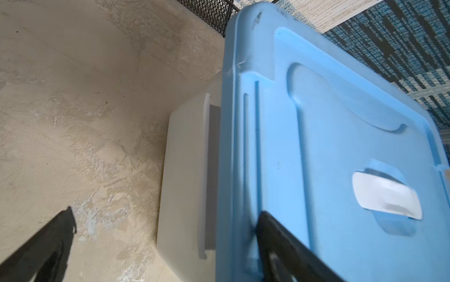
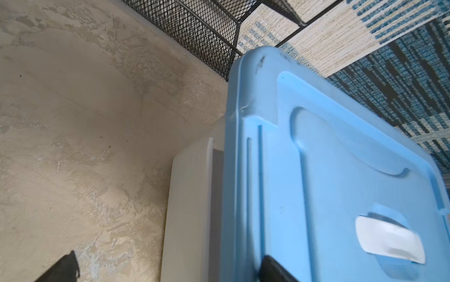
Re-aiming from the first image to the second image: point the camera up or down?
up
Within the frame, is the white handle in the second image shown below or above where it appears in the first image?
below
